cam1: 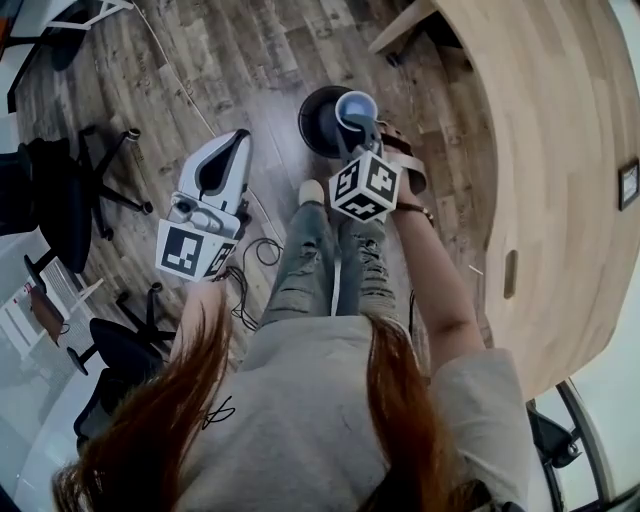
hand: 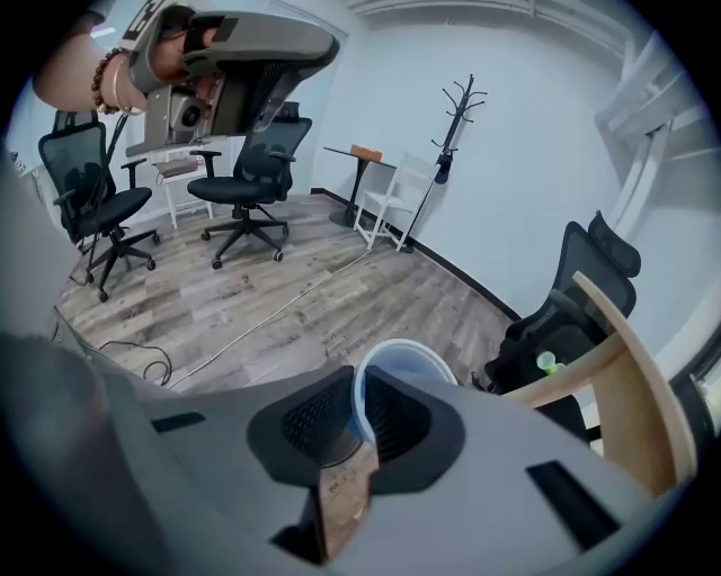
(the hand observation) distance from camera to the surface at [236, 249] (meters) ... 1.026
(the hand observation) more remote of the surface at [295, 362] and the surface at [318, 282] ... surface at [318, 282]
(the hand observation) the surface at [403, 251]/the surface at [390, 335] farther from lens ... surface at [403, 251]
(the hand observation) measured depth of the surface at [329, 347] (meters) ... 0.748
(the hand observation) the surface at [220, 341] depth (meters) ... 0.588
